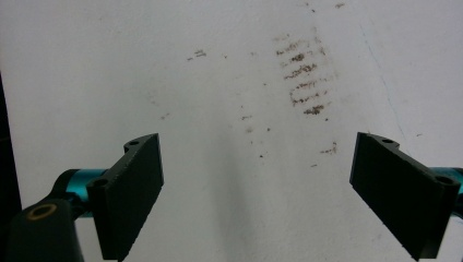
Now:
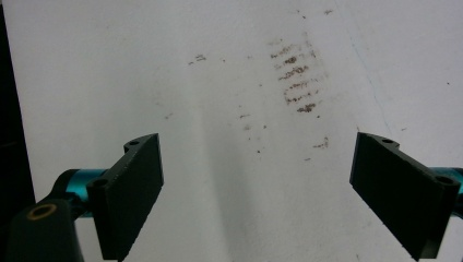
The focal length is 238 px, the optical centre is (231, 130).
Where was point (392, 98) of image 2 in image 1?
[407, 101]
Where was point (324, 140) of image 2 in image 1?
[333, 145]
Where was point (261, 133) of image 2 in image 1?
[264, 136]
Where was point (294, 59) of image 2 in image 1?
[301, 56]
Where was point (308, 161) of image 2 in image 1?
[314, 167]
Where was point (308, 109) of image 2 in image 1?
[316, 111]
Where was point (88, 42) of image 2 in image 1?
[81, 34]
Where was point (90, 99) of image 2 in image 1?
[81, 97]
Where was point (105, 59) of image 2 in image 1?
[98, 53]
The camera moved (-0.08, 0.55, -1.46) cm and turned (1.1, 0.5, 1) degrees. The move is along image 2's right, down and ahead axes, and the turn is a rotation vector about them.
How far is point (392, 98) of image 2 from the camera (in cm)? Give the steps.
Match in image 1: (407, 101)
Lens distortion: small
Corrected for the turn = (407, 101) rotated by (-1.1, -0.5, -1) degrees = (403, 103)
Disparity in x = 403 - 392 = 11 px
Pixels from centre = 403 - 231 = 172 px
Depth = (focal length * move right - pixels from centre * move ahead) / disparity = (238 * (-0.08) - 172 * (-1.46)) / 11 = (-19.04 - (-251.12)) / 11 = 232.08 / 11 = 21.1 cm
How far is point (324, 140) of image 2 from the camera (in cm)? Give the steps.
Match in image 1: (333, 145)
Lens distortion: small
Corrected for the turn = (333, 145) rotated by (-1.1, -0.5, -1) degrees = (331, 148)
Disparity in y = 148 - 140 = 8 px, too small to triangulate
Depth ≈ 20.0 cm
